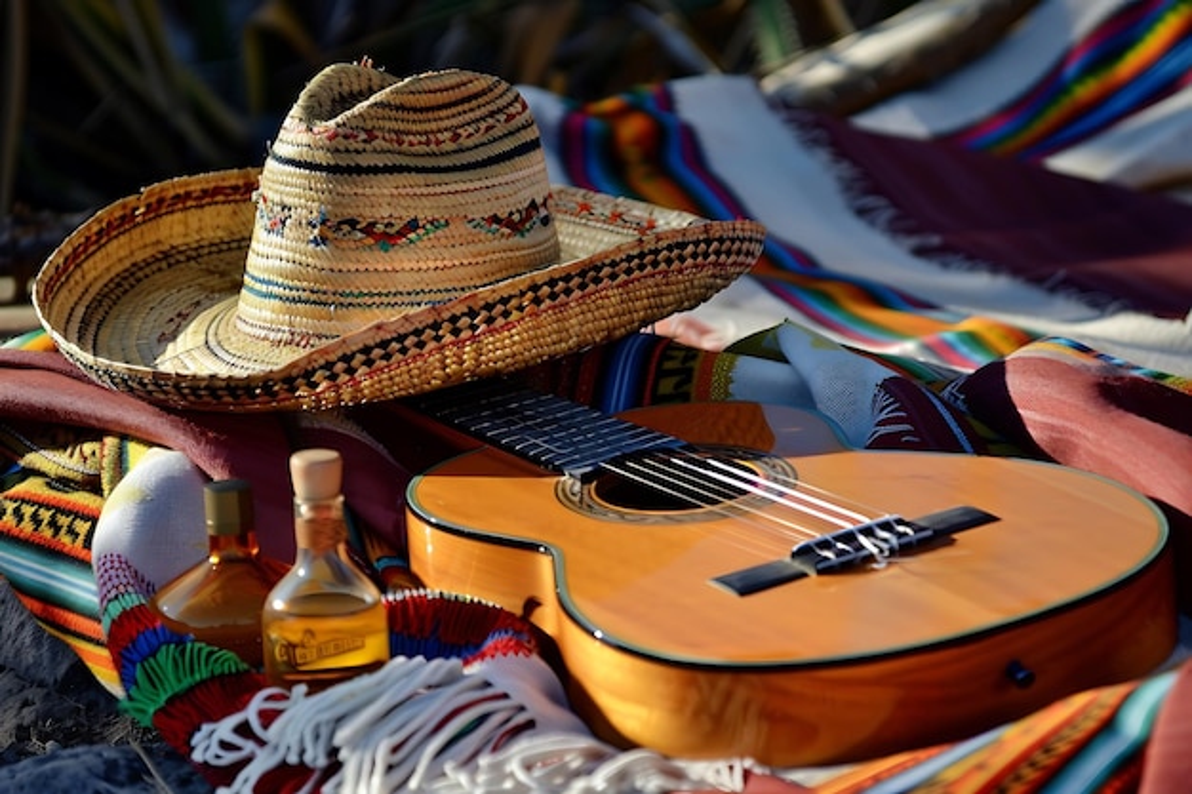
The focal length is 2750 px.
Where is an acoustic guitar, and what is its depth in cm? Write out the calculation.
Position in the image: (791, 572)
Opposite edges: (408, 515), (1173, 629)
Size in pixels = √((1173 - 408)² + (629 - 515)²) = 773 px
True size ≈ 42.0 cm
Depth = focal length × true size / size in pixels = 2750 × 42.0 / 773 = 149.4 cm
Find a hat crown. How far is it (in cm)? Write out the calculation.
Position in the image: (393, 202)
Opposite edges: (240, 290), (534, 122)
Size in pixels = √((534 - 240)² + (290 - 122)²) = 339 px
True size ≈ 22.4 cm
Depth = focal length × true size / size in pixels = 2750 × 22.4 / 339 = 181.7 cm
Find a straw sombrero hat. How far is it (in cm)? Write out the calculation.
Position in the image: (370, 259)
Opposite edges: (33, 299), (758, 225)
Size in pixels = √((758 - 33)² + (299 - 225)²) = 729 px
True size ≈ 48.6 cm
Depth = focal length × true size / size in pixels = 2750 × 48.6 / 729 = 183.3 cm
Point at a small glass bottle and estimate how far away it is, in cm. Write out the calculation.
Position in the image: (322, 589)
Opposite edges: (318, 450), (324, 686)
Size in pixels = √((324 - 318)² + (686 - 450)²) = 236 px
True size ≈ 12.6 cm
Depth = focal length × true size / size in pixels = 2750 × 12.6 / 236 = 146.8 cm
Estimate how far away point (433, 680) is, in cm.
147.3
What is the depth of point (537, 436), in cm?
172.7
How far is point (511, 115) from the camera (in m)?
1.850
